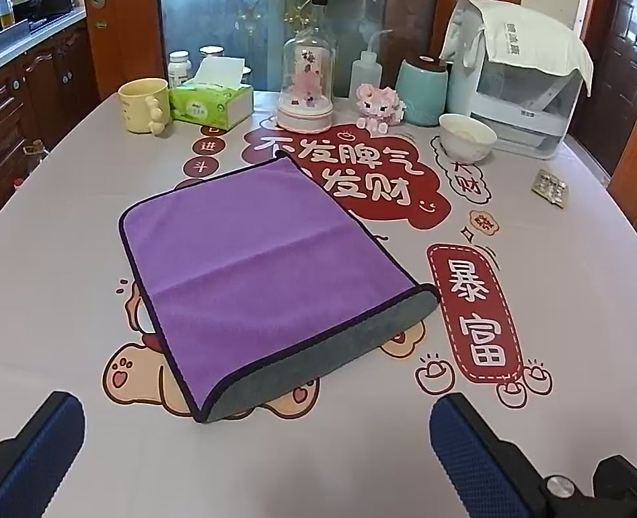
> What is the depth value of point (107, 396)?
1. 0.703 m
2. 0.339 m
2
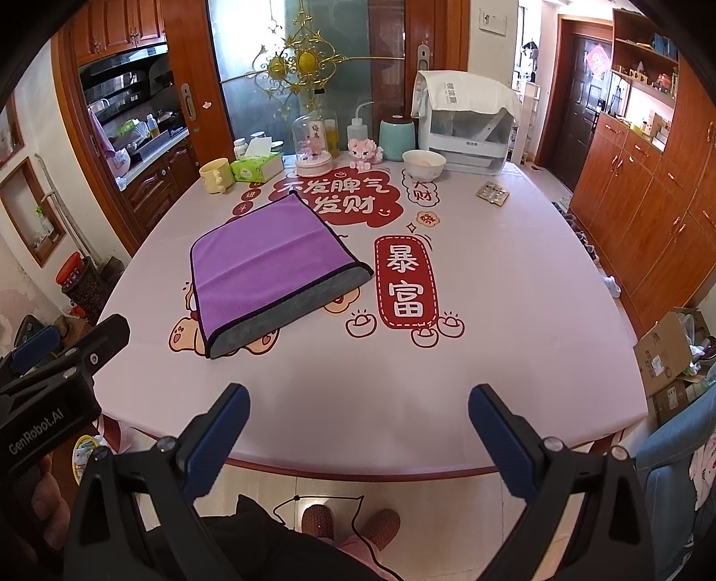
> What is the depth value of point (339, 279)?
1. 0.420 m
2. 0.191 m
1
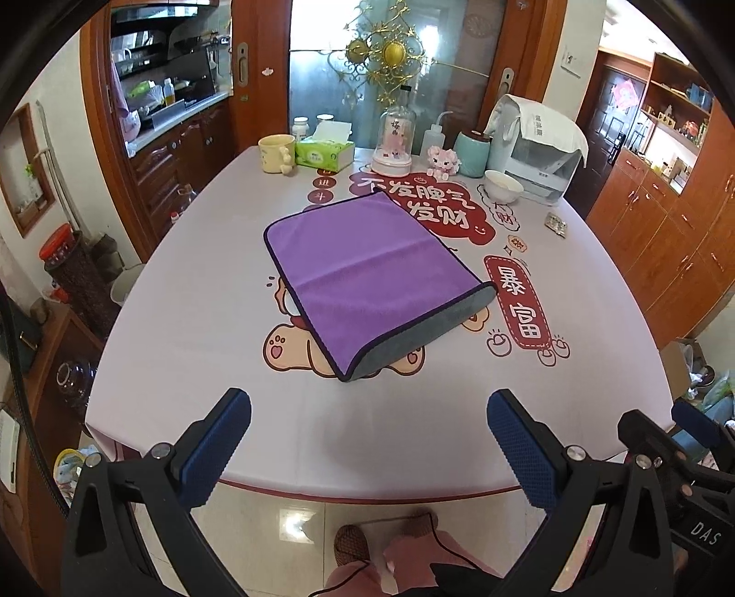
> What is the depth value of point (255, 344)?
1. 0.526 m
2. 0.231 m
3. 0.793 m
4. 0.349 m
4
